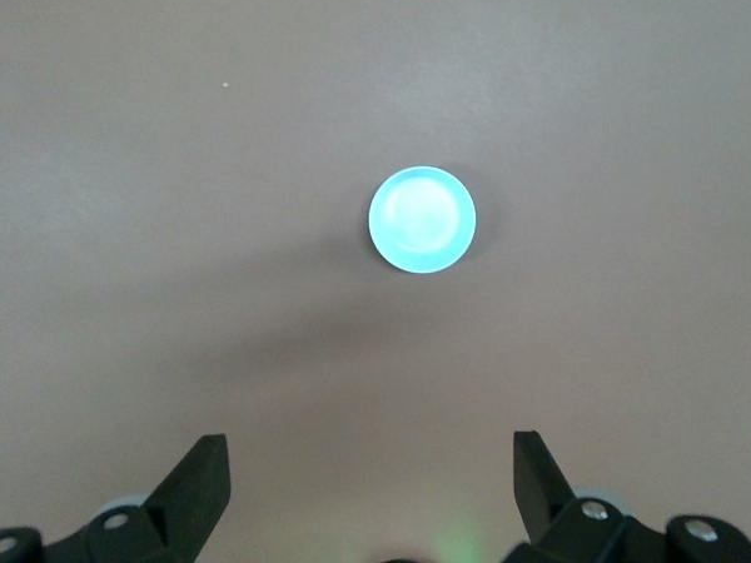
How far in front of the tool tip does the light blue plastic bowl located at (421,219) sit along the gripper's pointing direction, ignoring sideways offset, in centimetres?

Estimated 42.6 centimetres.

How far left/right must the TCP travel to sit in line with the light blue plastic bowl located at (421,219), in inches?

About 1.4 inches right, I think.

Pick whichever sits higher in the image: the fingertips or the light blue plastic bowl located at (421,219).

In the image, the light blue plastic bowl located at (421,219) appears higher than the fingertips.

